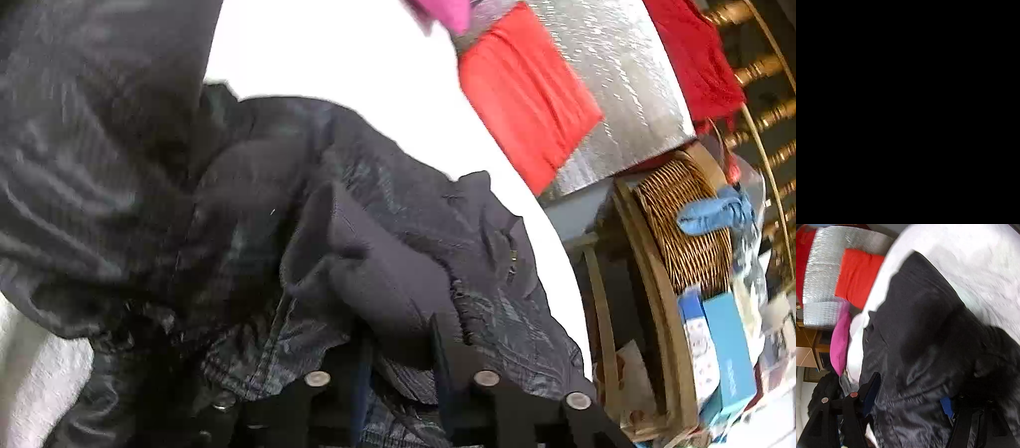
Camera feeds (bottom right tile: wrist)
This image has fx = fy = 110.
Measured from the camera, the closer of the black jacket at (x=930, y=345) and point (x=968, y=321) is point (x=968, y=321).
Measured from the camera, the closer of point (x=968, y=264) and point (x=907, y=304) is point (x=968, y=264).
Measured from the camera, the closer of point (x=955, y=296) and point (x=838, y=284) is point (x=955, y=296).
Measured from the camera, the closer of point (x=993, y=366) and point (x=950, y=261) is point (x=993, y=366).
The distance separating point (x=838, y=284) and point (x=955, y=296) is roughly 85 cm.
